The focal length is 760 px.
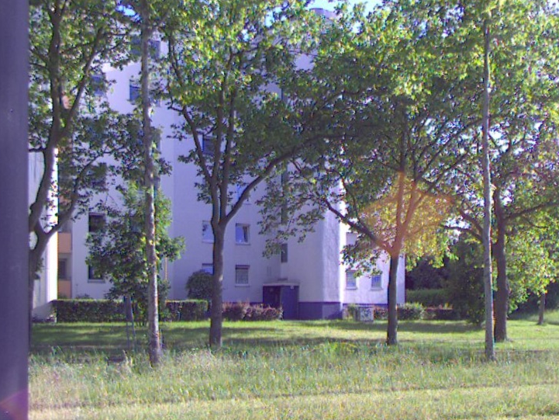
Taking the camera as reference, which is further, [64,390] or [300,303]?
[300,303]

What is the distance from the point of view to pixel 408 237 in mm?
44297

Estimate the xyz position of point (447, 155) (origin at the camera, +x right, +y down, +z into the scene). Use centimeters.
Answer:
(735, -219, 3394)

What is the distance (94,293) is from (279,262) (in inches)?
661

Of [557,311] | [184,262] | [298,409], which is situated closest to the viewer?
[298,409]

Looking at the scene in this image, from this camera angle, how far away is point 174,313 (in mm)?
43745

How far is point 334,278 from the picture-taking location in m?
52.4

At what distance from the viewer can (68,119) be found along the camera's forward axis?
917 inches

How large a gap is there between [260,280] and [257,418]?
148 feet

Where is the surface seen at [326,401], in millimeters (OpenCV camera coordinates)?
(607, 2371, 9646)

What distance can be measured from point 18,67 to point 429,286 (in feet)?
221

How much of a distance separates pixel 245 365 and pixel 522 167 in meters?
23.2

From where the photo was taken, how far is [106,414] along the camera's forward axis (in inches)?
331

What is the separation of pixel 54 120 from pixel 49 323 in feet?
44.5

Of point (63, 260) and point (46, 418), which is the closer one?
point (46, 418)

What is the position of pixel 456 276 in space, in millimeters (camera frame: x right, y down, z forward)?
(11258, 4153, 48640)

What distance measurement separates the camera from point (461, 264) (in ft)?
162

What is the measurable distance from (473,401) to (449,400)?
37cm

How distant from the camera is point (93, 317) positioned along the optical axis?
121 feet

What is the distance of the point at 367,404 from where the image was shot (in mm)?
9890

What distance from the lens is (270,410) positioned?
9127 millimetres

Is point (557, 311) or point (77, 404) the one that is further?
point (557, 311)

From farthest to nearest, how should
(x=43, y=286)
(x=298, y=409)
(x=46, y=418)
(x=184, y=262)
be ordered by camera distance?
(x=184, y=262), (x=43, y=286), (x=298, y=409), (x=46, y=418)
